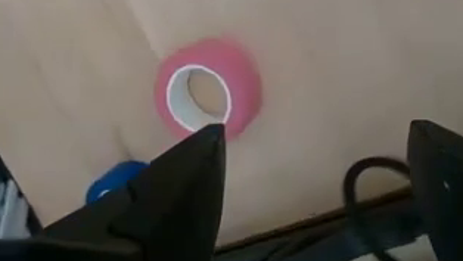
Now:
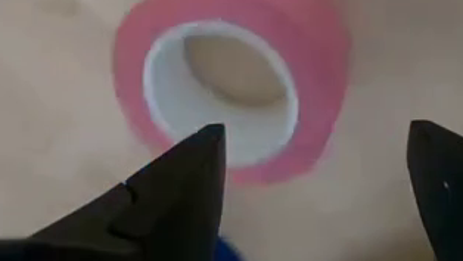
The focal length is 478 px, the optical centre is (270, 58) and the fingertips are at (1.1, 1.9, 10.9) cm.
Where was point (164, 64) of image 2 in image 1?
[177, 84]
